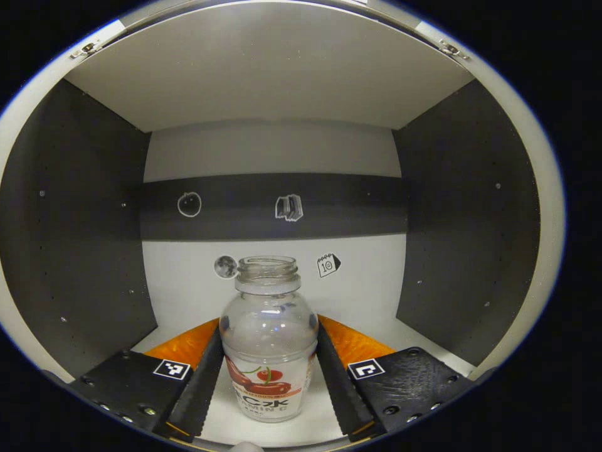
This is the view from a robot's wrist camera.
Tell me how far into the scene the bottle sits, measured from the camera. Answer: Approx. 8.8cm.
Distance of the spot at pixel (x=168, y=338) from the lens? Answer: Approx. 24.5cm.
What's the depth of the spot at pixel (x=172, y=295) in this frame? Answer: Approx. 26.9cm.
